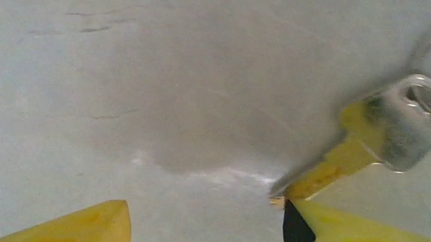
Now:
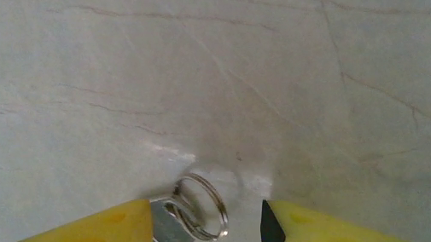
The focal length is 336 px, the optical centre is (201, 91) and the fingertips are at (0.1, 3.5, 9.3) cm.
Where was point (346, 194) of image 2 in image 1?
out of view
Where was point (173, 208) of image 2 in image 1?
[414, 95]
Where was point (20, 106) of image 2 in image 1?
[138, 8]
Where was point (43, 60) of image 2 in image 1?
out of view
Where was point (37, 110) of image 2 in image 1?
[169, 5]
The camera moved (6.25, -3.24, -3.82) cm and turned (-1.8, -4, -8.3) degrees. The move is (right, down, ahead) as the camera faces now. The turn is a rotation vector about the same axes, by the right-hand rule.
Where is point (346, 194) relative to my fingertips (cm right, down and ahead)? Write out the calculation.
In image 1: out of view, so can't triangulate
Depth ≈ 8.9 cm
Right of the camera = (x − centre x) × depth ÷ focal length = (346 − 201) × 8.9 ÷ 336 = 3.8 cm
Down from the camera = (y − centre y) × depth ÷ focal length = (194 − 91) × 8.9 ÷ 336 = 2.7 cm
From the fingertips = (right, down, depth) − fingertips = (3.8, 2.7, 8.9) − (0.1, 3.5, 9.3) = (3.7, -0.8, -0.4) cm
Between the fingers? maybe
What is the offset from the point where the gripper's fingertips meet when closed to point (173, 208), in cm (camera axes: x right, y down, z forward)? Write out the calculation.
In image 1: (414, 95)
Lens distortion: small
Corrected for the turn = (414, 95) rotated by (1.8, 4, 8.3) degrees = (446, 118)
Parallax in x = 446 − 173 = 273 px
Pixels from centre = 446 − 201 = 245 px
Depth = (focal length × move right − pixels from centre × move ahead) ÷ parallax = (336 × 6.25 − 245 × (-3.82)) ÷ 273 = (2100 − (-935.9)) ÷ 273 = 3035.9 ÷ 273 = 11.1 cm
Right of the camera = (x − centre x) × depth ÷ focal length = (173 − 201) × 11.1 ÷ 336 = -0.9 cm
Down from the camera = (y − centre y) × depth ÷ focal length = (208 − 91) × 11.1 ÷ 336 = 3.9 cm
From the fingertips = (right, down, depth) − fingertips = (-0.9, 3.9, 11.1) − (0.1, 3.5, 9.3) = (-1.0, 0.4, 1.8) cm
Between the fingers? maybe
